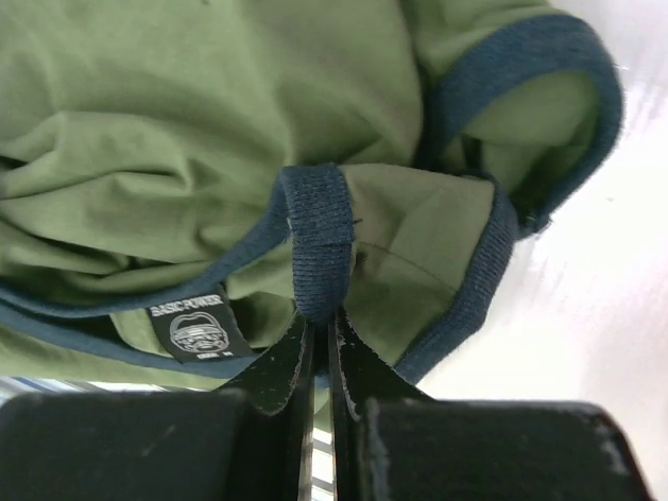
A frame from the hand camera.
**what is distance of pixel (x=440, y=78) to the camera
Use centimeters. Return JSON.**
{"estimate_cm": 12.5}

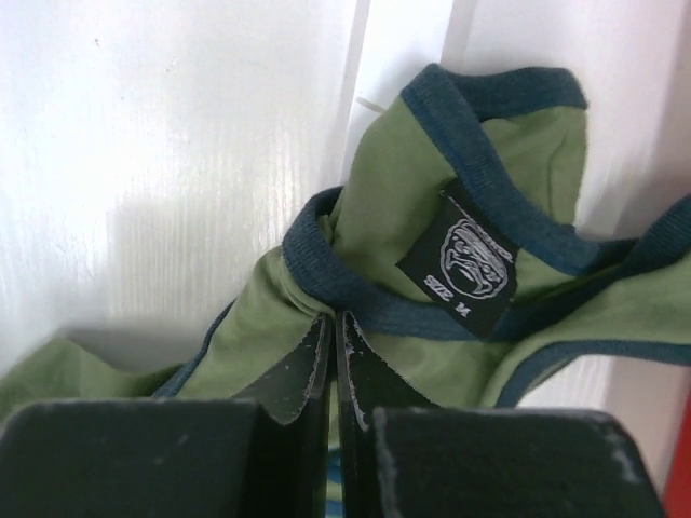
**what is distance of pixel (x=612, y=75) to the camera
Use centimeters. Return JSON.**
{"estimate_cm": 16.5}

